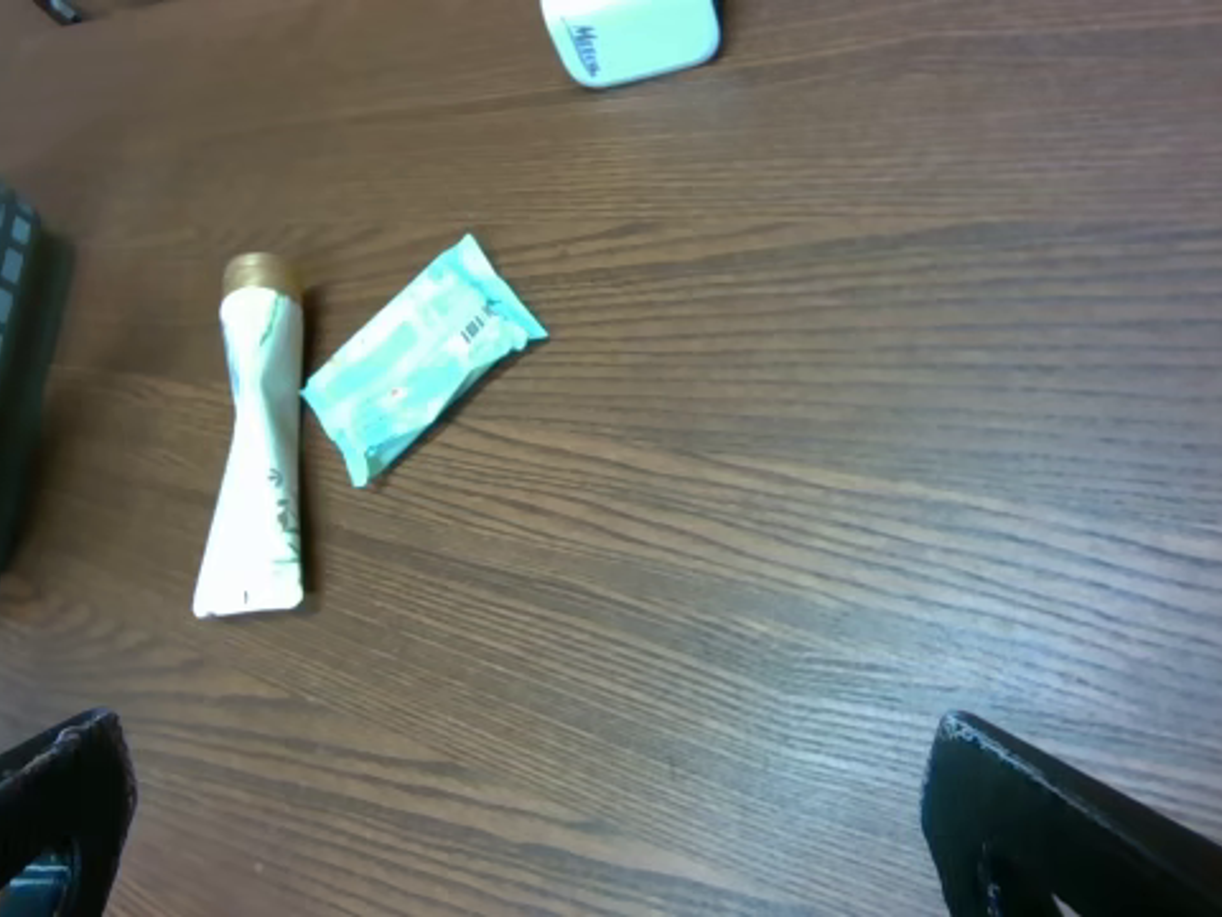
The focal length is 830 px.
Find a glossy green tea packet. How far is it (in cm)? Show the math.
Position in the image: (454, 322)
Opposite edges: (330, 432), (505, 284)
Apparent size = √((505 − 330)² + (432 − 284)²) = 229 px
True size ≈ 12.4 cm
Depth = focal length × true size / apparent size = 830 × 12.4 / 229 = 44.9 cm
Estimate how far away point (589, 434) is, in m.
0.403
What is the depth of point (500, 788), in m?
0.362
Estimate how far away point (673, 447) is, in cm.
37.9
